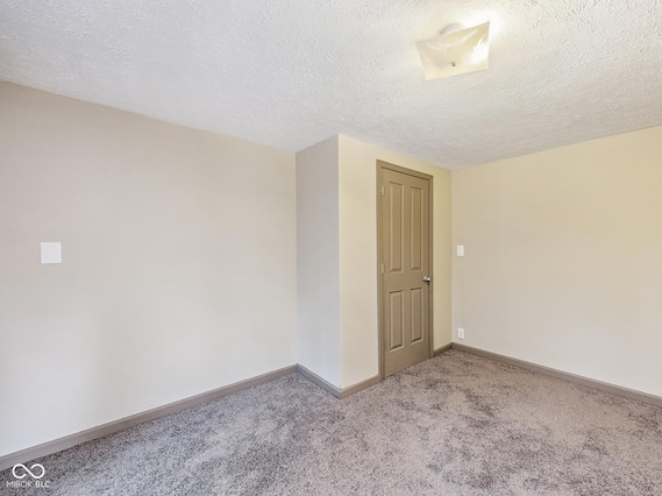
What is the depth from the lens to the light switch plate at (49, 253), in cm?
185.1
